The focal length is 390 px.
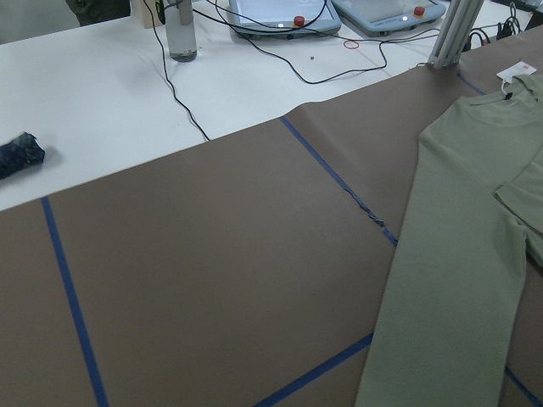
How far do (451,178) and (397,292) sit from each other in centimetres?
24.1

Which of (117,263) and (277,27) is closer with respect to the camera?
(117,263)

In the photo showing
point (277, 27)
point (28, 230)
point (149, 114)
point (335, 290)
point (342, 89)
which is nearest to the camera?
point (335, 290)

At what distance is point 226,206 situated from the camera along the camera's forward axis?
0.575 m

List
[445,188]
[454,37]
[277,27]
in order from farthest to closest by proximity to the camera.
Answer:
[277,27] → [454,37] → [445,188]

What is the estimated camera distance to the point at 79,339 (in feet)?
1.457

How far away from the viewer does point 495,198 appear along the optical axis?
61.0cm

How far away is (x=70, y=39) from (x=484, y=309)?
43.65 inches

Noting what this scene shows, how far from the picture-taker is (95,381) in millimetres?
418

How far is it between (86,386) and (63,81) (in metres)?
0.748

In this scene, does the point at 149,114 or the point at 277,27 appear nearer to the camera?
the point at 149,114

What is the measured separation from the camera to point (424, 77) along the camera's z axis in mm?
810

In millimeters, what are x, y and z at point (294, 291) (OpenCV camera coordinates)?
(29, 107, 496)

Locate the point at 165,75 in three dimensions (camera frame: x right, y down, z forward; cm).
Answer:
(-25.7, -31.5, 94.9)

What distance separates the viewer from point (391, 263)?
52.9 cm

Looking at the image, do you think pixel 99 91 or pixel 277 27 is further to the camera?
pixel 277 27

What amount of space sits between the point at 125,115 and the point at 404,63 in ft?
2.337

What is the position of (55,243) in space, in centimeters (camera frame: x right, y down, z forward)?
(-28.6, 5.0, 52.0)

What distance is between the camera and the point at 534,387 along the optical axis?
435mm

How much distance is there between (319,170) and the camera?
0.629m

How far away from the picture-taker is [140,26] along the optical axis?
108.3 centimetres

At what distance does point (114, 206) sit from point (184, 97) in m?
0.418

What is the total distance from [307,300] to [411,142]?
1.171 ft
